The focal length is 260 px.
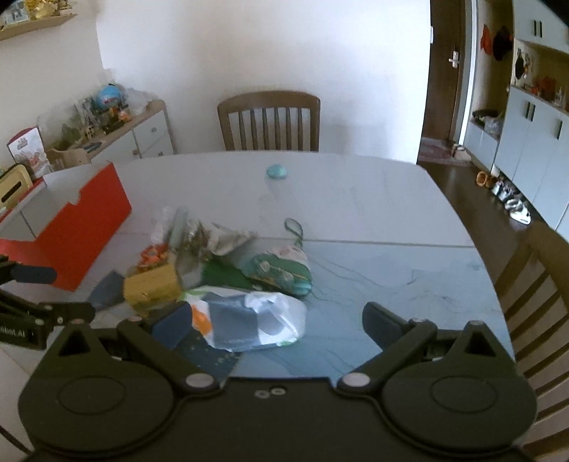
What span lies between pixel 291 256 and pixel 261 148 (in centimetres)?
102.0

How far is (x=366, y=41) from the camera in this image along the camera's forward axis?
83.8cm

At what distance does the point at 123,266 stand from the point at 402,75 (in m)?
1.241

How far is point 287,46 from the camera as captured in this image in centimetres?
90.3

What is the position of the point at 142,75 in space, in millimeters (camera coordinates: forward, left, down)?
(1001, 694, -842)

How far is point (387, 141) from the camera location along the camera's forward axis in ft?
3.784

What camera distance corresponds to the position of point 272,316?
0.216 m

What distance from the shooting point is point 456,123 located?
7.305 ft

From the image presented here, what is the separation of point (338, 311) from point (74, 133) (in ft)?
3.864

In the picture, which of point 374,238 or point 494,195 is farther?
point 494,195

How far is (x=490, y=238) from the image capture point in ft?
4.476

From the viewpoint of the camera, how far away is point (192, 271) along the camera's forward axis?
1.071 feet

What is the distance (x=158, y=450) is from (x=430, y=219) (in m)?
0.434

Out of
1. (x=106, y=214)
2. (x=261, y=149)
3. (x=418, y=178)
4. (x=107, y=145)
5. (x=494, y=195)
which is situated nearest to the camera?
(x=106, y=214)

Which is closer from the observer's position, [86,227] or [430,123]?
[86,227]

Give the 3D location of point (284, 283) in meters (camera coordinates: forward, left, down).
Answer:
(0.265, -0.005, 0.040)

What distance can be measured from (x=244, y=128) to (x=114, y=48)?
2.867 ft

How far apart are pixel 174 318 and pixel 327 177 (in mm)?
421

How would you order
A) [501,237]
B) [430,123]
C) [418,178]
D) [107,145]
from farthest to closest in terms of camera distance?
[430,123], [501,237], [107,145], [418,178]

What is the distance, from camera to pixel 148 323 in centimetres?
8.7

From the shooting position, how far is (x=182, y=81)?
1.034m

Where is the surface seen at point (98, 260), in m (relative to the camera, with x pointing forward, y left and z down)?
(0.353, 0.292, 0.028)

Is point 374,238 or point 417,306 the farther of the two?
point 374,238
